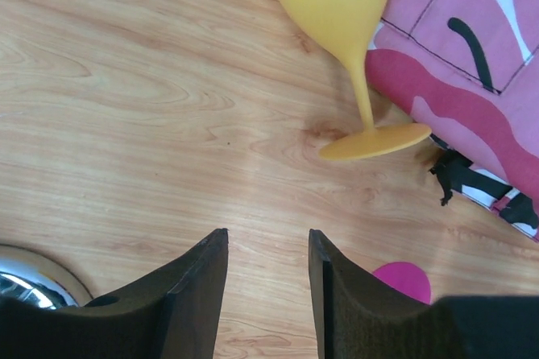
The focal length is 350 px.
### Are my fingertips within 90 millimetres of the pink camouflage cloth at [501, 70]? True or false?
False.

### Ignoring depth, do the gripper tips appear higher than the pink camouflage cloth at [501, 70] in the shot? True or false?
False.

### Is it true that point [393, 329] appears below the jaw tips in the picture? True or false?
True.

